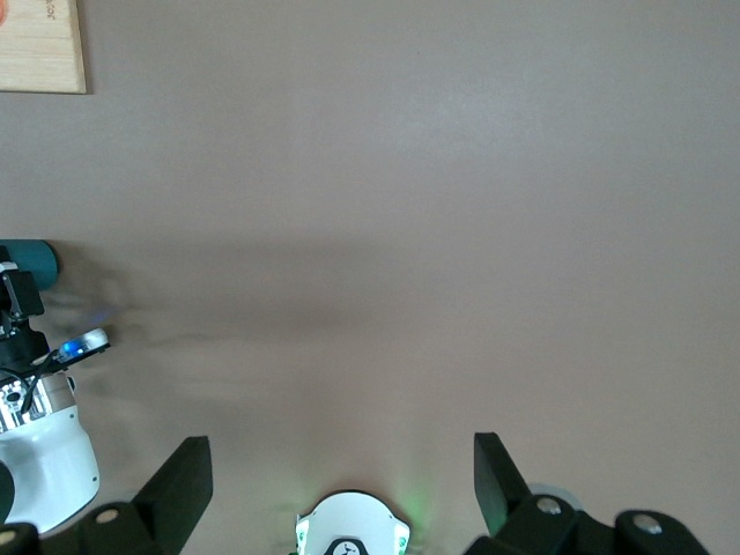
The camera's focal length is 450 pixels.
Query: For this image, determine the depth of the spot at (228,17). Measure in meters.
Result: It's 0.564 meters away.
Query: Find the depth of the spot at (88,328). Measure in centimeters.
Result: About 67.8 centimeters from the camera.
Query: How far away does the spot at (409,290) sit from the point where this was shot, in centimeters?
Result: Maybe 64.4 centimeters.
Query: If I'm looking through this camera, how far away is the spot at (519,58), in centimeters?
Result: Roughly 56.3 centimeters from the viewpoint.
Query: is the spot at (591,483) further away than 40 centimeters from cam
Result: Yes
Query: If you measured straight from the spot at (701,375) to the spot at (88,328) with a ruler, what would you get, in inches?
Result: 36.4 inches
